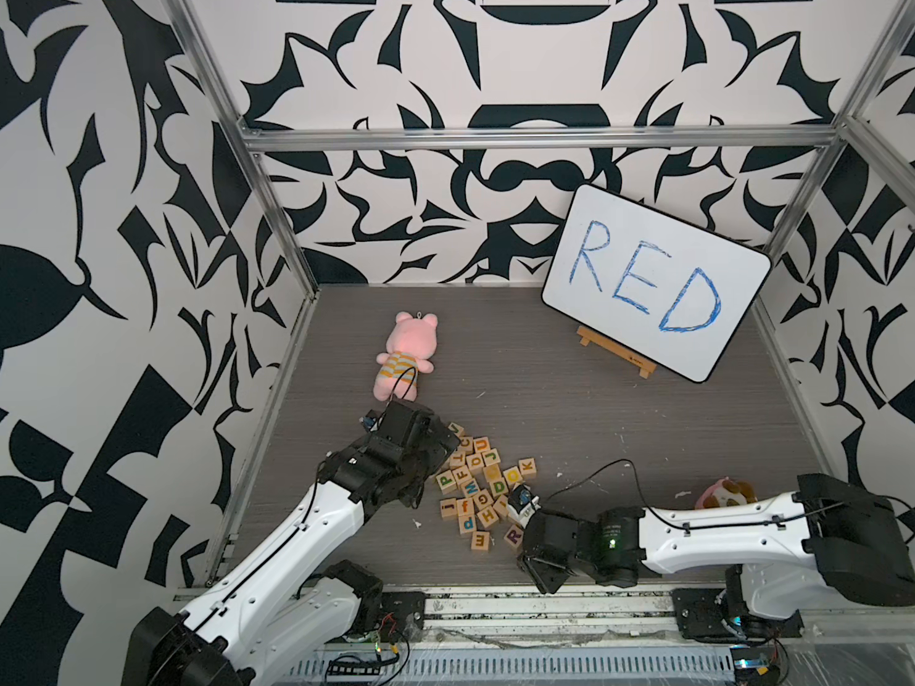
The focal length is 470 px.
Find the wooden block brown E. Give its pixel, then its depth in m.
(480, 540), 0.810 m
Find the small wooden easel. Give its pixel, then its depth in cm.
(646, 366), 101.9 cm
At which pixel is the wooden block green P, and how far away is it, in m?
(446, 481), 0.874 m
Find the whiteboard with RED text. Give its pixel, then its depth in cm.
(676, 293), 95.1 cm
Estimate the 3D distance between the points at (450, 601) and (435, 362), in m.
0.478
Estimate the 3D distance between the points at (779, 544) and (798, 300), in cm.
82.0
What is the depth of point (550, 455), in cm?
93.5
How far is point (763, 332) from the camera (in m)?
1.187
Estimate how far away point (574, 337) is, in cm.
109.5
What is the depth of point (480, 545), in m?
0.803
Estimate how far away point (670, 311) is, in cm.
97.1
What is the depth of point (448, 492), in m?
0.881
